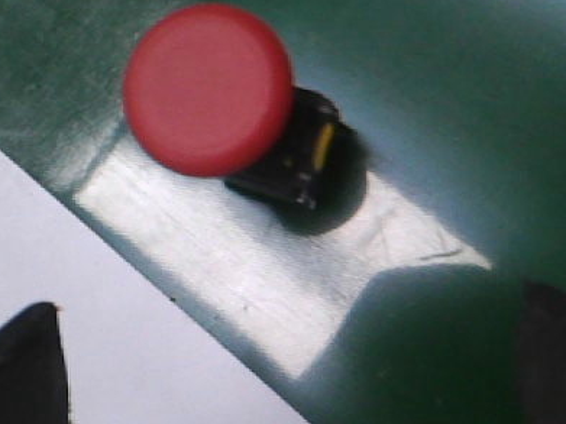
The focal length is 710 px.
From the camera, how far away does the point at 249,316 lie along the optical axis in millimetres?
218

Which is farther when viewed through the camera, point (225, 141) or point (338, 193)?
point (338, 193)

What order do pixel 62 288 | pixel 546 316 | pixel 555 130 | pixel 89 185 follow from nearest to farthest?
pixel 546 316 → pixel 555 130 → pixel 89 185 → pixel 62 288

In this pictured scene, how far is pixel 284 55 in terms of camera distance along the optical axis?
0.116m

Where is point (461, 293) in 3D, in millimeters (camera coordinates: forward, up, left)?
(206, -23, -51)

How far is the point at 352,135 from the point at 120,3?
3.66 inches

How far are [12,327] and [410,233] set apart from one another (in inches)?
5.14

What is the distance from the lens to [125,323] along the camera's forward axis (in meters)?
0.301

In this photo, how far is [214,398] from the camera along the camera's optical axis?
0.289 meters

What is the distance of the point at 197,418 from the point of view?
290mm

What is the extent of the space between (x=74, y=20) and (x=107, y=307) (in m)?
0.122

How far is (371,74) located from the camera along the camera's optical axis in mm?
218

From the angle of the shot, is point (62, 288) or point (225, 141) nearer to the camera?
point (225, 141)

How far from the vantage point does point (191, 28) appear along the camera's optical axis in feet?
0.382

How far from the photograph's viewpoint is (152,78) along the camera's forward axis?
117 mm

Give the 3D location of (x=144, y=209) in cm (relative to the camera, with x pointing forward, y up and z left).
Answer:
(22.9, 0.1, 4.4)

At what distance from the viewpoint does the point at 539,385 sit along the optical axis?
0.108 m

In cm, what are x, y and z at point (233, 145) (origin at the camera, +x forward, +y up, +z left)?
(11.4, 1.1, 0.8)

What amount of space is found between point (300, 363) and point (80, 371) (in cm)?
12.8

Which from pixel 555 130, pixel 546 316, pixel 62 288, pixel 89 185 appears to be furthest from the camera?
pixel 62 288

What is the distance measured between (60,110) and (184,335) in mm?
106

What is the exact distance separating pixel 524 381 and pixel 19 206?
0.256m

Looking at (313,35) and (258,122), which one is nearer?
(258,122)
